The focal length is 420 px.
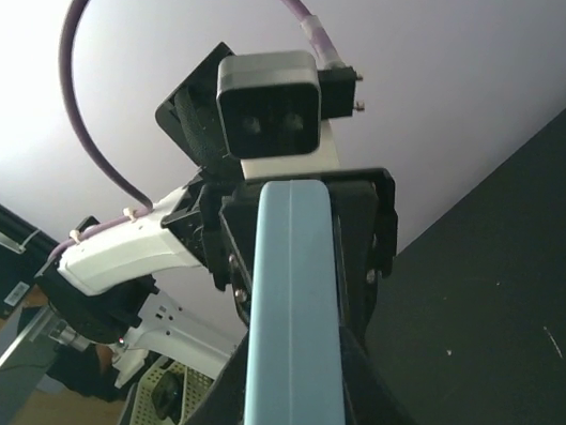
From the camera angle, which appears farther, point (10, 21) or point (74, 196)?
point (74, 196)

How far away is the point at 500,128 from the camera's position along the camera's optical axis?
29.69 inches

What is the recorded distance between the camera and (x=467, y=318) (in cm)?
56.7

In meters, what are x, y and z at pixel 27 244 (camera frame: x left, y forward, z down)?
(0.483, 0.789, 0.061)

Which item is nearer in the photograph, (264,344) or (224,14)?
(264,344)

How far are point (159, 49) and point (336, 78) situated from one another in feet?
1.89

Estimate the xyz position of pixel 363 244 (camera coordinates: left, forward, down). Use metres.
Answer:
(-0.034, 0.178, 0.014)

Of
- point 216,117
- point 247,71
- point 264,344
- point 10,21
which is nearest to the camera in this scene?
point 264,344

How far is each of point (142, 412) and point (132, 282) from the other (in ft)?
2.19

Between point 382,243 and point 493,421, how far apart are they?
353 millimetres

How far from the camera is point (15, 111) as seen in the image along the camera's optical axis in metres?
0.69

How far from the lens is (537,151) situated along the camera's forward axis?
66.3 centimetres

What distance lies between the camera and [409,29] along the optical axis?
67.6 centimetres

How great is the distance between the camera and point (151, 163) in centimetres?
74.6

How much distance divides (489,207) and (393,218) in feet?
1.70

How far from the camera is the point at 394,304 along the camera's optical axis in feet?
2.30

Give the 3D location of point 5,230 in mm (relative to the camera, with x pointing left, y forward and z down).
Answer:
(511, 769, 34)

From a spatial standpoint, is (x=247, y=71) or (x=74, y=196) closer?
(x=247, y=71)

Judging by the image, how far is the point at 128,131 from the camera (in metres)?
0.72

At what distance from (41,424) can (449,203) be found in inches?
123.66

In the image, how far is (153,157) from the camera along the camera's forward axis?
0.74 meters

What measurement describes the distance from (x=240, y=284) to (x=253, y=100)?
0.311ft

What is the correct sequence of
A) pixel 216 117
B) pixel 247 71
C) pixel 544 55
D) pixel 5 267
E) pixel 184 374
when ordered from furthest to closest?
pixel 184 374
pixel 5 267
pixel 544 55
pixel 216 117
pixel 247 71
